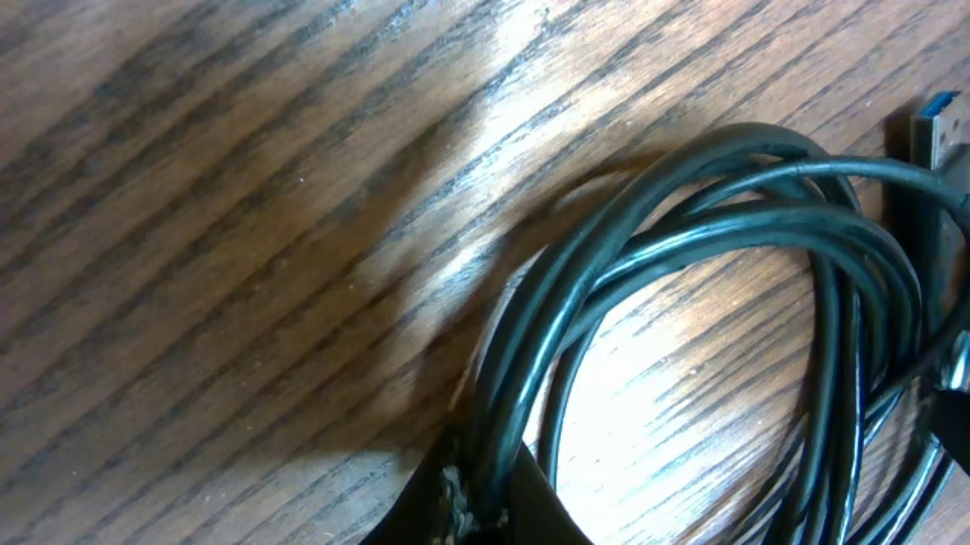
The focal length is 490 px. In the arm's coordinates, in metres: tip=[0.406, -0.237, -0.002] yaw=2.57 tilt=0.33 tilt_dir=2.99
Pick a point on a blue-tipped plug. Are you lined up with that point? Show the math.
Blue-tipped plug: pixel (938, 129)
Going straight down, the gripper lands at: (475, 434)
Gap right in the image ≈ 0.103 m
Gap up in the image ≈ 0.059 m
Image right, in the arm's axes = (cos(yaw), sin(yaw)) = (cos(2.57), sin(2.57)) = (-0.841, 0.541)
Image up, in the arm's axes = (-sin(yaw), cos(yaw)) = (-0.541, -0.841)
Move = gap right × image right + gap up × image up = 0.103 × (-0.841, 0.541) + 0.059 × (-0.541, -0.841) = (-0.119, 0.006) m
Target = tip + move = (0.406, -0.237) + (-0.119, 0.006) = (0.287, -0.231) m
Distance to move = √((-0.119)² + 0.006²) = 0.119 m
Lined up (within 0.02 m)? 0.119 ≥ 0.02, so no
